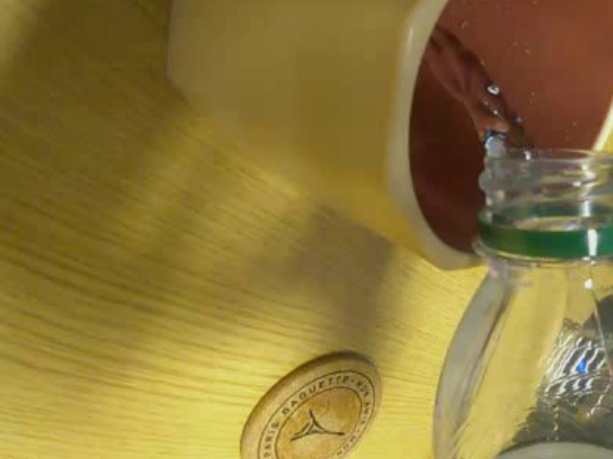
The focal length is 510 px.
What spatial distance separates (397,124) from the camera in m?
0.057

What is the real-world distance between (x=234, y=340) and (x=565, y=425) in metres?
0.137

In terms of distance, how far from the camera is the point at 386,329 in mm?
258

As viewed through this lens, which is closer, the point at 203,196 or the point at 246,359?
the point at 203,196

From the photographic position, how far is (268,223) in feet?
0.609

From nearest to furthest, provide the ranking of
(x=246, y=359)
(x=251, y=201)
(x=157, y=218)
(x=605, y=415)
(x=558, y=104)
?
(x=605, y=415), (x=558, y=104), (x=157, y=218), (x=251, y=201), (x=246, y=359)

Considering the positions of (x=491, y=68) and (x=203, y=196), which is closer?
(x=491, y=68)

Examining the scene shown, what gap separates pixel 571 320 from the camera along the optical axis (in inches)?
3.15

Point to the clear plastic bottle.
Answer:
(558,419)

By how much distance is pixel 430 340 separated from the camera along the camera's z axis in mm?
291

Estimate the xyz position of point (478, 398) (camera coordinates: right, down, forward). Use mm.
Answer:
(31, 38, 90)

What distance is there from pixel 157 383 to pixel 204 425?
0.116ft

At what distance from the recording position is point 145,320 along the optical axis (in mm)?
164

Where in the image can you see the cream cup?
(301, 58)

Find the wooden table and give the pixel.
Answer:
(19, 262)

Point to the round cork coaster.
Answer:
(311, 419)

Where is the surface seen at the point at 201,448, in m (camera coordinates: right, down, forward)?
(-0.054, 0.098, 0.198)

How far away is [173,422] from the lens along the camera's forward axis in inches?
7.26

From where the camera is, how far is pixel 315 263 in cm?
20.9
